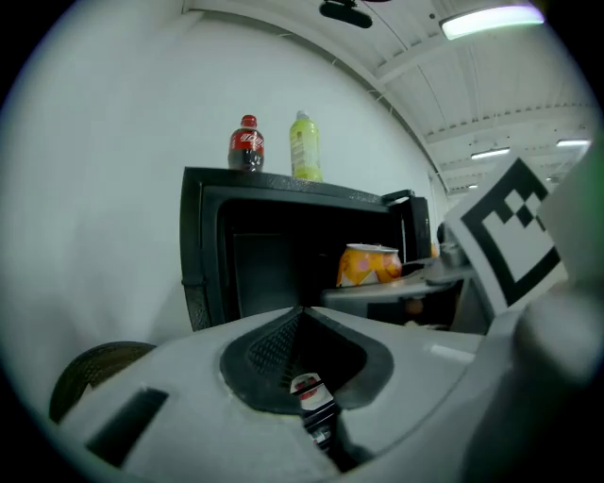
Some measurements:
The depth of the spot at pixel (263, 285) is 44 cm.
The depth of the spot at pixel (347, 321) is 8 cm.
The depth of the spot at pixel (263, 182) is 14 cm.
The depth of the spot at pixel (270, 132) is 54 cm.
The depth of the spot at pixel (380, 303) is 8 cm.
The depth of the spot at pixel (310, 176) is 24 cm.
